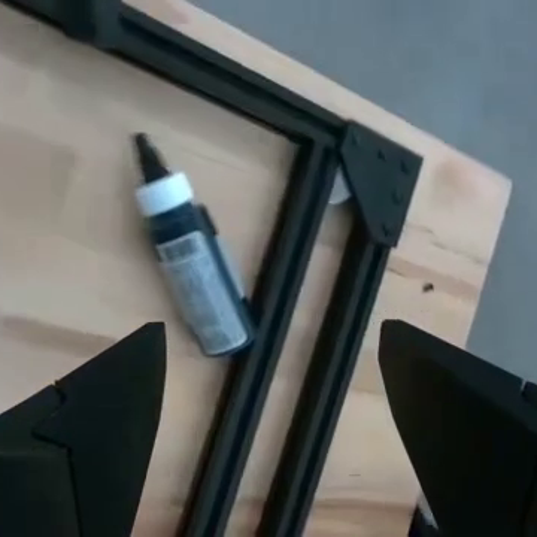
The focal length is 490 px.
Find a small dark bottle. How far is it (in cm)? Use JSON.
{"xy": [206, 290], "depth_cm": 24.8}
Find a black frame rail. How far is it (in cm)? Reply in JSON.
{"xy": [103, 23], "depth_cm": 22.0}
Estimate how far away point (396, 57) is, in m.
1.083
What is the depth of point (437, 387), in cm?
8.2
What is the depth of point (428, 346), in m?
0.089
